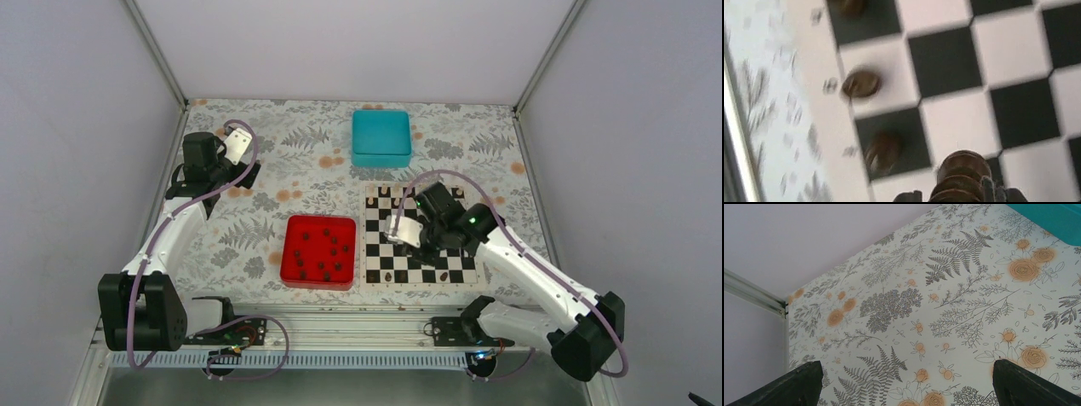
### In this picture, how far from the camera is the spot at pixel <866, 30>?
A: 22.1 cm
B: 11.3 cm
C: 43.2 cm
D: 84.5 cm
A

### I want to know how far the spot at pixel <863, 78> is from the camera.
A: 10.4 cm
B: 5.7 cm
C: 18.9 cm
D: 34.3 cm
C

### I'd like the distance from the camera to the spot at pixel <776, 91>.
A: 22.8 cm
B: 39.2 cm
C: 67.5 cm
A

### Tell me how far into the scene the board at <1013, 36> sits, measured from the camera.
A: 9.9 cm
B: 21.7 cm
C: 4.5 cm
B

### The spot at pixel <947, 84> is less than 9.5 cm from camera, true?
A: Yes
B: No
B

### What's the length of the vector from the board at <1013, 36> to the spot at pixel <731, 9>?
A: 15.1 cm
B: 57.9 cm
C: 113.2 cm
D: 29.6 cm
A

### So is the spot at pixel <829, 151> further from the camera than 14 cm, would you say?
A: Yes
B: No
A

